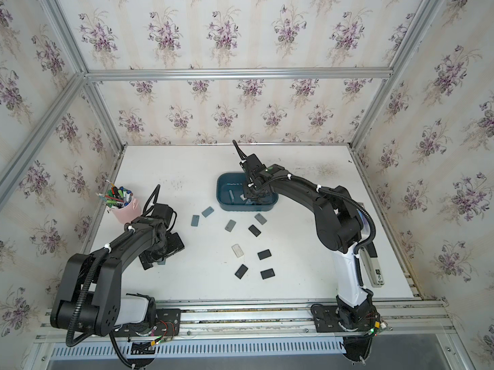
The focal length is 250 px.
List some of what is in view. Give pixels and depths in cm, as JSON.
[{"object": "aluminium frame horizontal rail", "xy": [202, 74], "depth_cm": 97.1}, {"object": "grey eraser", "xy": [231, 223], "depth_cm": 94.9}, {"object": "grey eraser by box", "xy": [262, 220], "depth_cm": 96.2}, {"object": "white eraser", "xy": [238, 252], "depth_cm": 87.2}]
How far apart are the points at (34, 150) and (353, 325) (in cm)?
98.4
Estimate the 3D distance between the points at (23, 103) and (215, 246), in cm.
73.3
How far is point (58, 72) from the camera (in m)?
0.825
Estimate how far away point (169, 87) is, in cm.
102.9
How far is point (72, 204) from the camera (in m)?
0.904
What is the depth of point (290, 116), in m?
1.160
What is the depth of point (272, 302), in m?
0.799
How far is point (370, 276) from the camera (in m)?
0.823
